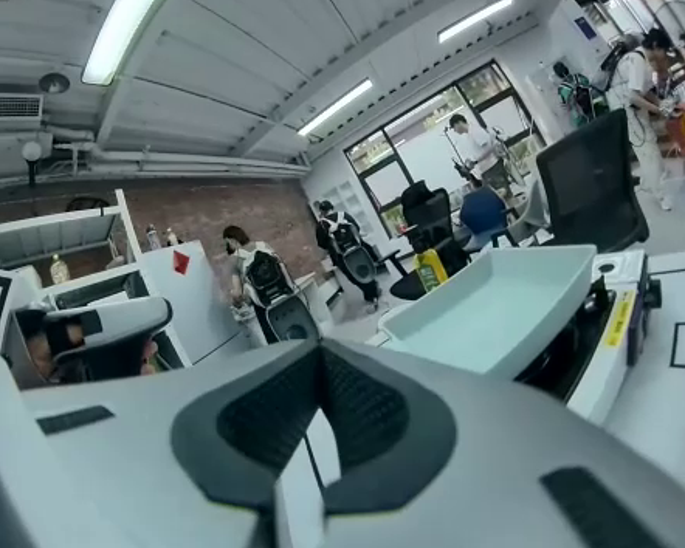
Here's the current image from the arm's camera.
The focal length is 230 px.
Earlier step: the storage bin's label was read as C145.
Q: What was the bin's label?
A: C145
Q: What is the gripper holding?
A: The gripper doesn't appear to be holding anything.
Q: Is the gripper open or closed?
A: The gripper looks closed, with its fingertips meeting at the far end.
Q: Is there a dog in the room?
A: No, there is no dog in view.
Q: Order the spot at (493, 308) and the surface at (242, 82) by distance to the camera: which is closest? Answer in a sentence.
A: The spot at (493, 308) is the nearer one.
